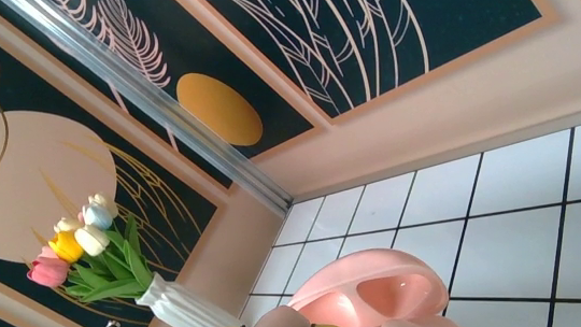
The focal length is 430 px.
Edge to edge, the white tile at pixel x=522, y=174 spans 8.9 cm.
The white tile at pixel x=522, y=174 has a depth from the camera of 45.4 cm.
